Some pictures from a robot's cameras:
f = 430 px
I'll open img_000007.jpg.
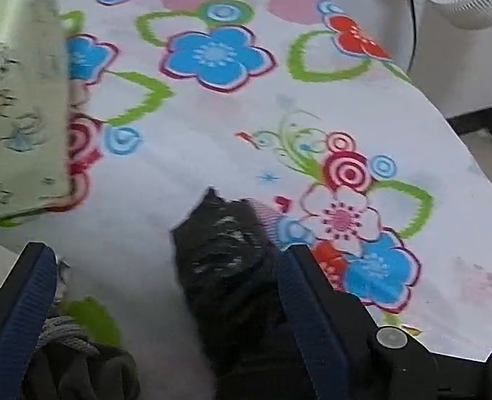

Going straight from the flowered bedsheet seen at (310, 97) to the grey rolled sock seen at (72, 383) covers 21.0 cm.
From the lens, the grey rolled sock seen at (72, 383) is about 11.9 cm away.
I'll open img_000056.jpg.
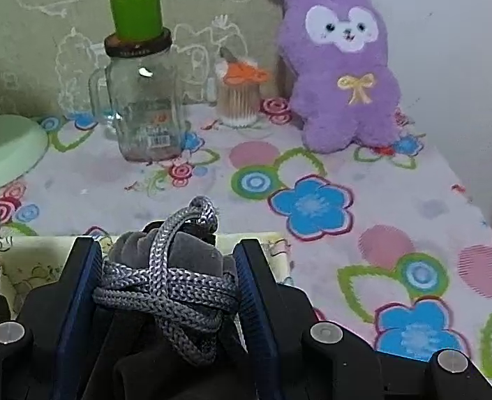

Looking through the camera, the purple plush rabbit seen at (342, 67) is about 45.1 cm away.
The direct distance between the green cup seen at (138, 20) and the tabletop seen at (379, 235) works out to 30.7 cm.
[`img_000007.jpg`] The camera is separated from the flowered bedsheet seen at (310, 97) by 26.2 cm.
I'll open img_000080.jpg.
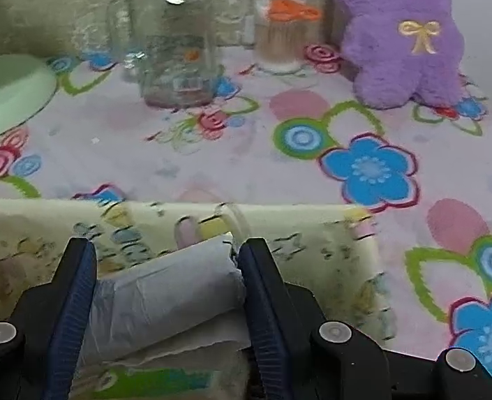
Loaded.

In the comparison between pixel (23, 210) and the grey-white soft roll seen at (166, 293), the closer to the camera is the grey-white soft roll seen at (166, 293).
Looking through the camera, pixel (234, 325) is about 11.9 cm away.
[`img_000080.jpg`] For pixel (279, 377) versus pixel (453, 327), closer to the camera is pixel (279, 377).
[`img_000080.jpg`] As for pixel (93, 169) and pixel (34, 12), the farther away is pixel (34, 12).
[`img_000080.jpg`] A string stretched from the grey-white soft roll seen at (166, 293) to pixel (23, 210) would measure 9.7 cm.
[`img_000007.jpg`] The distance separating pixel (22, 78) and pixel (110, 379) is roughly 11.9 cm.
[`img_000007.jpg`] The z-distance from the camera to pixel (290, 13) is 33.2 cm.
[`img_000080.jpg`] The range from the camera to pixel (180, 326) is 11.4 cm.
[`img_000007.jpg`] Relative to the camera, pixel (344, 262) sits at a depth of 19.2 cm.
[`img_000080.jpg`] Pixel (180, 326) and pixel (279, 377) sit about 4.1 cm from each other.
